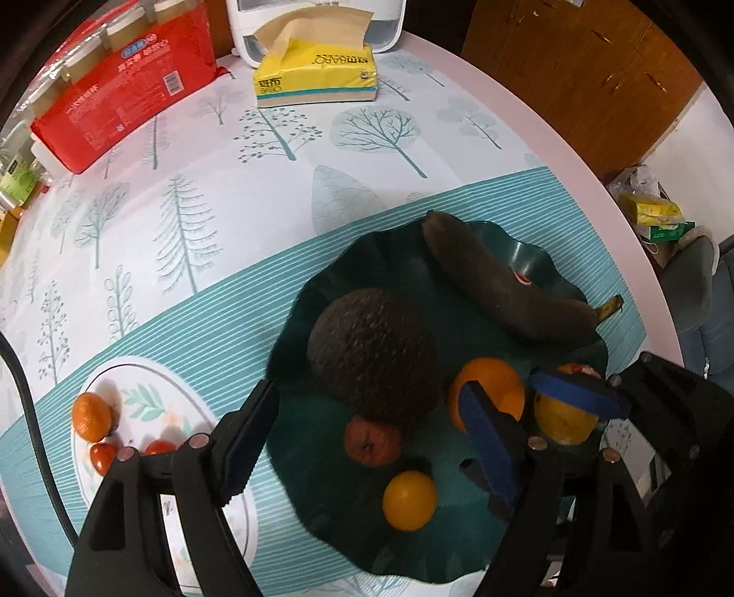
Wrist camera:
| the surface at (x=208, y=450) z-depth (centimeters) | 6.8 |
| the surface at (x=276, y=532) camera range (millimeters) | 136 |
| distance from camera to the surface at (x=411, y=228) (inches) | 6.9 |
